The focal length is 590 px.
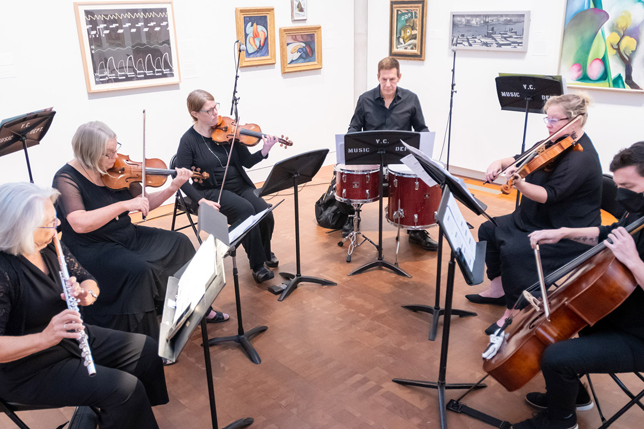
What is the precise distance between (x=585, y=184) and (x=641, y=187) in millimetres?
969

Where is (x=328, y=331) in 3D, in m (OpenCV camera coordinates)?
(0.04, 0.77, 3.82)

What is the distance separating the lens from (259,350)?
3624 mm

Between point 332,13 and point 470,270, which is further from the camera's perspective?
point 332,13

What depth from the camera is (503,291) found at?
13.6ft

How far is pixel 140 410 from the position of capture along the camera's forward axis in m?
2.50

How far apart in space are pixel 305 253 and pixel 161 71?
252 cm

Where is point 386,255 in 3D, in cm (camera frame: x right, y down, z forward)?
(56, 36, 505)

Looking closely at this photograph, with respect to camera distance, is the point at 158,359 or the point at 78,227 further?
the point at 78,227

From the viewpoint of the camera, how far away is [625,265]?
2399 mm

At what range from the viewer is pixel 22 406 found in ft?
7.69

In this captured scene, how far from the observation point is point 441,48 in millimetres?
7045

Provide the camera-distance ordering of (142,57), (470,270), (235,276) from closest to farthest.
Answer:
(470,270) → (235,276) → (142,57)

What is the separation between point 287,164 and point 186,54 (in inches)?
115

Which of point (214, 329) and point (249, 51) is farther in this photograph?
point (249, 51)

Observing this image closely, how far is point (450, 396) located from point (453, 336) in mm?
660

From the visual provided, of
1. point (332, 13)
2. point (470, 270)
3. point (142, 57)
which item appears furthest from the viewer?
point (332, 13)

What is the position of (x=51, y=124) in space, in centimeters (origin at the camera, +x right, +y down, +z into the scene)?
(-249, -83, 539)

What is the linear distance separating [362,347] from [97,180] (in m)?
1.90

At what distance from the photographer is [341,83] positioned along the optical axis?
26.1 ft

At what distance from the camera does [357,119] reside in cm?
528

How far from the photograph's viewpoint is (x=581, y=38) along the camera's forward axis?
5.80 metres

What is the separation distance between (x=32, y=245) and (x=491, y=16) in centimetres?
558
